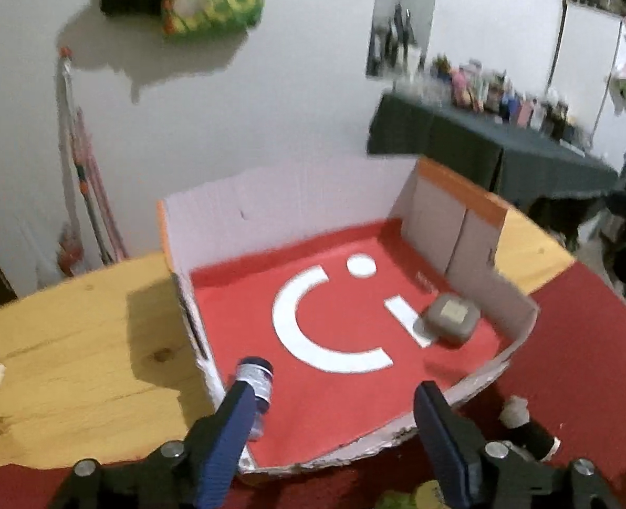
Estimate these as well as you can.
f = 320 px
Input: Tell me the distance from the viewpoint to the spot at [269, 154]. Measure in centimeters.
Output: Around 134.2 cm.
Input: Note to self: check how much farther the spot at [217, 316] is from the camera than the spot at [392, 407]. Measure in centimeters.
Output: The spot at [217, 316] is 7.5 cm farther back.
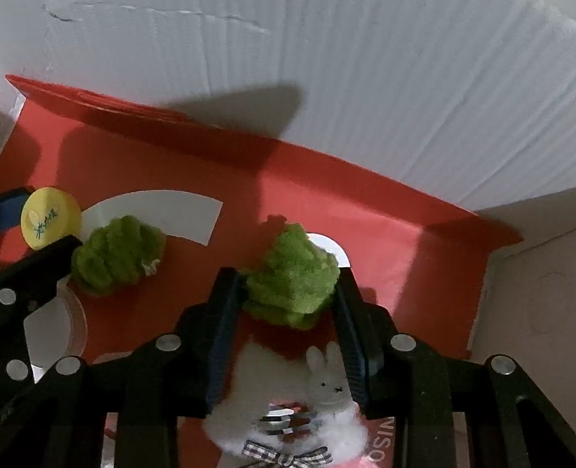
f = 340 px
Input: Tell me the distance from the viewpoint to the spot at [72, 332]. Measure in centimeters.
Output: Around 11.4 cm.
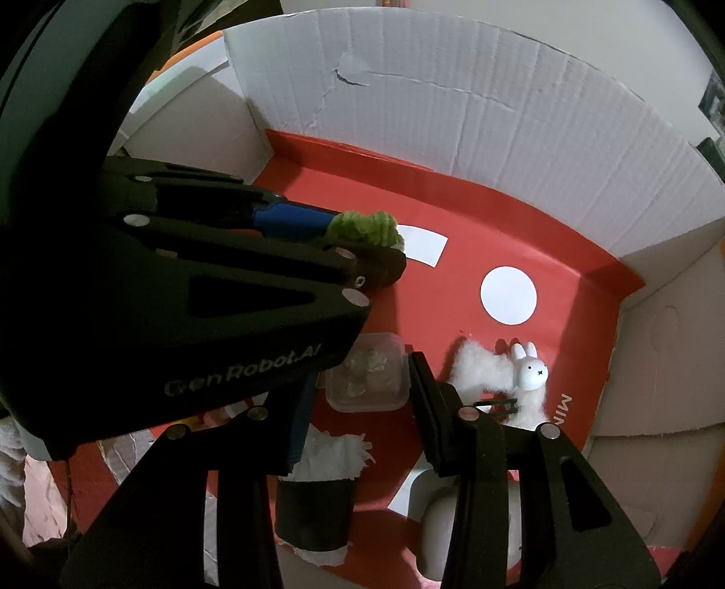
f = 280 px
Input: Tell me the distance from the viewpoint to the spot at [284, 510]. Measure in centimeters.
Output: Around 7.3 cm.
